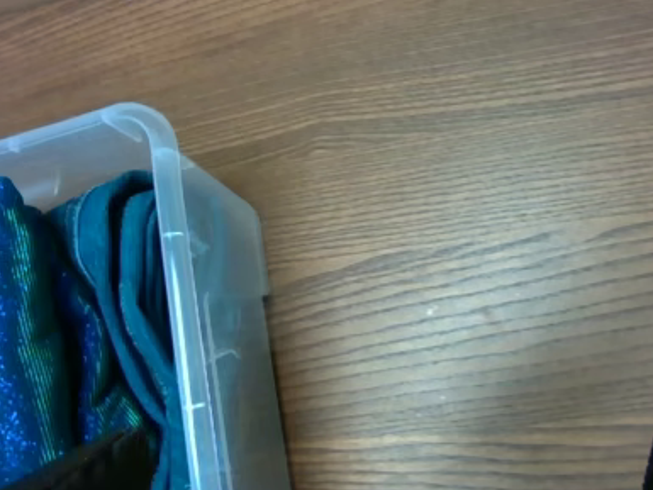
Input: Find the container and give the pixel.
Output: x=175, y=207
